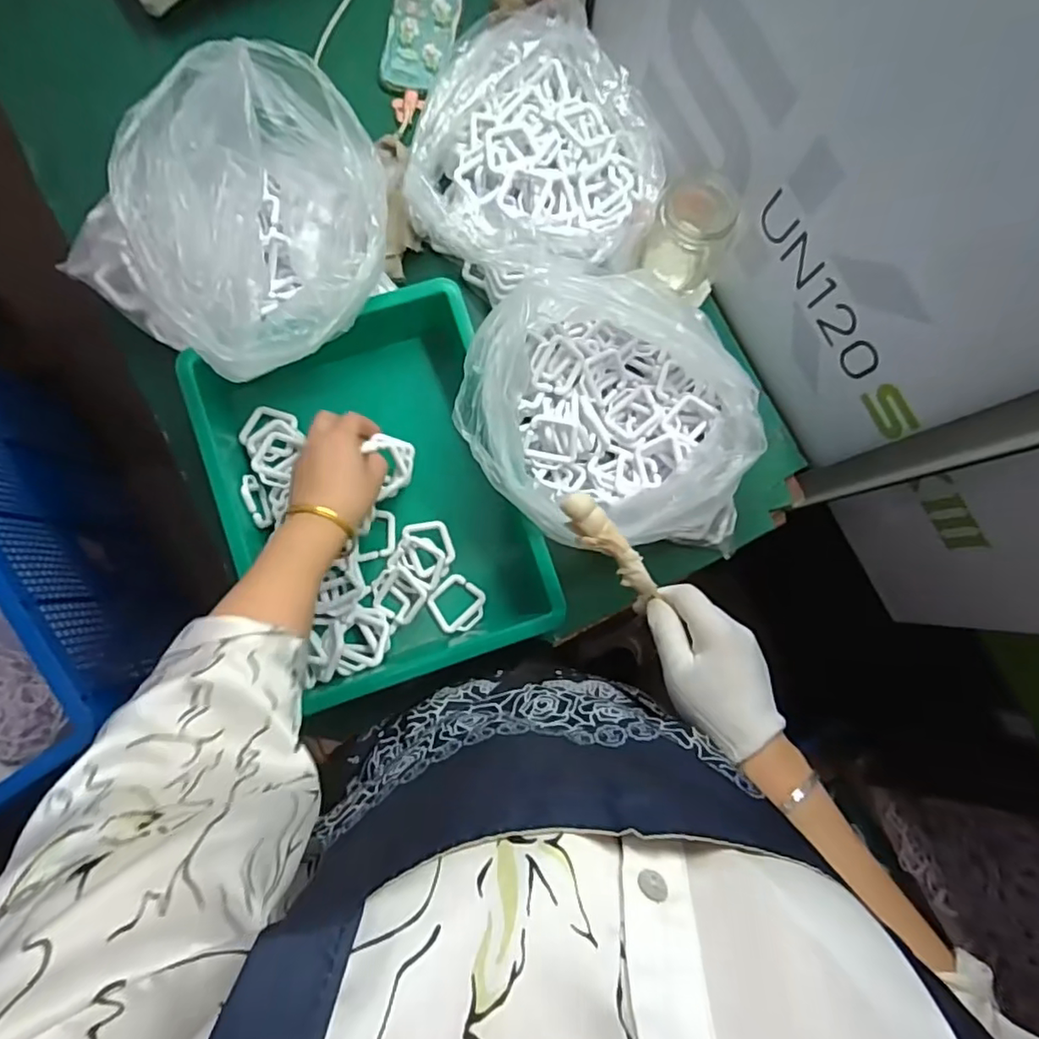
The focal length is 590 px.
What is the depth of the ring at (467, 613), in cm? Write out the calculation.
Edge pixels: (476, 585), (438, 627)
Physical size ≈ 5.7 cm
Size in the image = √((476 − 438)² + (627 − 585)²) = 57 px
Depth = focal length × physical size ÷ size in the image = 590 × 5.7 ÷ 57 = 59.0 cm
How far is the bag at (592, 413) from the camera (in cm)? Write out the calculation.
Edge pixels: (453, 422), (763, 422)
Physical size ≈ 28.9 cm
Size in the image = 763 − 453 = 310 px
Depth = focal length × physical size ÷ size in the image = 590 × 28.9 ÷ 310 = 55.0 cm
